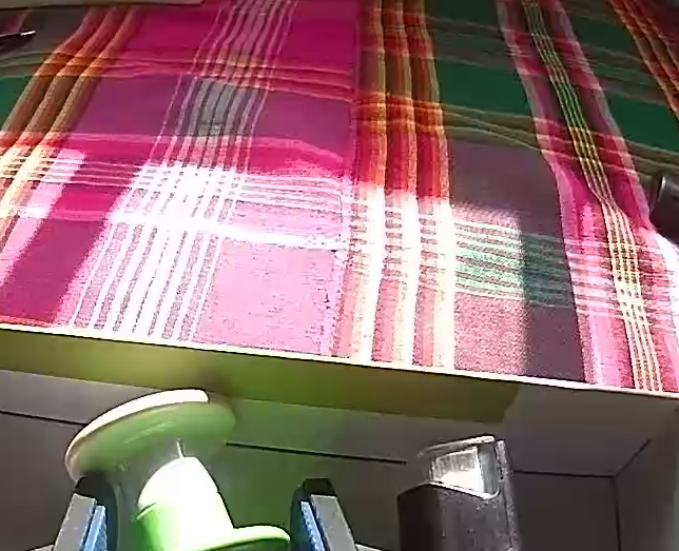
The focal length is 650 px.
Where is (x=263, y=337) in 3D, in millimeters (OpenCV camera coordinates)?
(-19, 15, 160)

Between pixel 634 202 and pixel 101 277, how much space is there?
17.7 centimetres

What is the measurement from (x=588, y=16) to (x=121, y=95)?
248 millimetres

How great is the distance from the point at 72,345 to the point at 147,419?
2.2 centimetres

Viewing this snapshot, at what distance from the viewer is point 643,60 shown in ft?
0.950

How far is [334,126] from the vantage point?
0.222 metres

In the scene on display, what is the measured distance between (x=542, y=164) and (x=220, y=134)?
111 millimetres

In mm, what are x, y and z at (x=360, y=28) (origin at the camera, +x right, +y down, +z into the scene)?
(13, -110, 276)

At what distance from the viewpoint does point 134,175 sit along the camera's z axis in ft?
0.652

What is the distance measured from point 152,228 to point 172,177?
2.4 cm

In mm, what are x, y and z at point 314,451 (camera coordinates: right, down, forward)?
(-5, 37, 135)

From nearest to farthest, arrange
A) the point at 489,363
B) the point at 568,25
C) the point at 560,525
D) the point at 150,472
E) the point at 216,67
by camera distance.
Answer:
the point at 150,472 < the point at 560,525 < the point at 489,363 < the point at 216,67 < the point at 568,25

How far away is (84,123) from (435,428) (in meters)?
0.166

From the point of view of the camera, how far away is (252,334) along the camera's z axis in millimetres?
161

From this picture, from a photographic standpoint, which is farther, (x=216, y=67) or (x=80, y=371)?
(x=216, y=67)

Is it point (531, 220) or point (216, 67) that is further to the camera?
point (216, 67)

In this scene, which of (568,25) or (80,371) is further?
(568,25)

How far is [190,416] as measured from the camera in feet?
0.370

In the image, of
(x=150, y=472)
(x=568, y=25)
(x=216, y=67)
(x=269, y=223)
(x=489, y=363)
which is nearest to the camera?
(x=150, y=472)

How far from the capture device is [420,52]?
0.266 m

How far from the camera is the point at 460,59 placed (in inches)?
10.45

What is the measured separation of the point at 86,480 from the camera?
0.108 meters

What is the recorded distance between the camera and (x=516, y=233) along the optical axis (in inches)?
7.66
